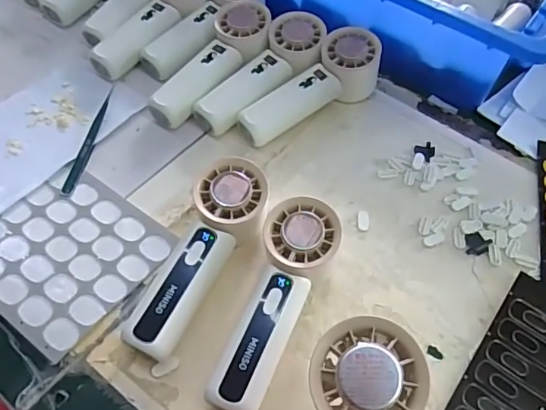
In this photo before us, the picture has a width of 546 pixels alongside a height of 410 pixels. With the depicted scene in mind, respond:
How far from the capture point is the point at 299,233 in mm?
372

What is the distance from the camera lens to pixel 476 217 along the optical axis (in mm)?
444

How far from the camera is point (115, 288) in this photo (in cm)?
40.6

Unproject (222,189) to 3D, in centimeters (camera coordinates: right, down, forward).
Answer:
(-3.9, -1.2, 39.6)

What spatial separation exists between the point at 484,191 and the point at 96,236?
0.347m

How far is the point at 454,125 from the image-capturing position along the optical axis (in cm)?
52.4

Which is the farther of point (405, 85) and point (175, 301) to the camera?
point (405, 85)

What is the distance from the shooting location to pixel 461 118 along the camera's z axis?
1.742 ft

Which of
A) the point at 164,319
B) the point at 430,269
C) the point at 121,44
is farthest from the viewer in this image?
the point at 121,44

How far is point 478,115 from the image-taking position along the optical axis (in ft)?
1.753

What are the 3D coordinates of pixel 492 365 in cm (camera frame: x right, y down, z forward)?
(16.1, 11.8, 36.8)

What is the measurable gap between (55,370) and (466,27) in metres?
0.454

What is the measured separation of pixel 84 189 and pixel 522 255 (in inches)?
15.24

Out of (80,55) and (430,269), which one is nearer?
(430,269)

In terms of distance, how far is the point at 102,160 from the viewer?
489mm

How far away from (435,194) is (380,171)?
0.055m

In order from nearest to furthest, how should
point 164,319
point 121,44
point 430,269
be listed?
point 164,319, point 430,269, point 121,44

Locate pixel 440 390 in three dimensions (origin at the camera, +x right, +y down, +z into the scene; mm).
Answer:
(120, 132, 360)

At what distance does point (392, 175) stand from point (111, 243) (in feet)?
0.844

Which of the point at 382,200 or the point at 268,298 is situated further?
the point at 382,200

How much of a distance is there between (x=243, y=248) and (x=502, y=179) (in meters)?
0.255

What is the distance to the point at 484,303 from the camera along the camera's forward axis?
1.315 ft

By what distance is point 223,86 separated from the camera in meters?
0.512
